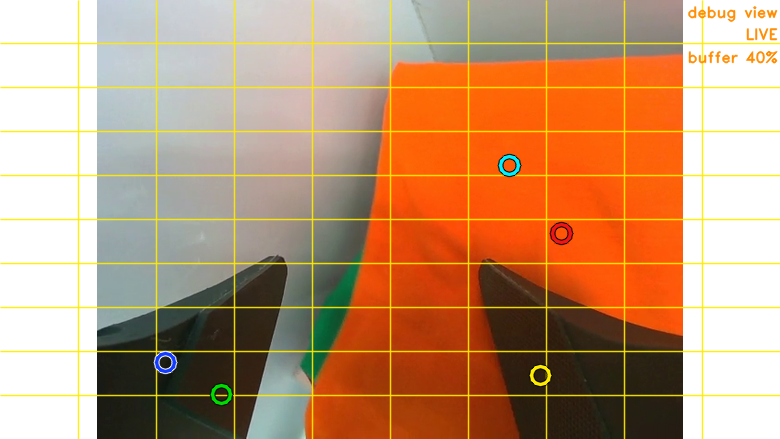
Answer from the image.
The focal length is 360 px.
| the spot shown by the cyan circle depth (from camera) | 14.8 centimeters |
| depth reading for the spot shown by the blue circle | 7.0 centimeters |
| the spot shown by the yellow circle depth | 9.0 centimeters |
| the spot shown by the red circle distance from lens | 13.3 centimeters |
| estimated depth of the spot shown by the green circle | 9.4 centimeters |
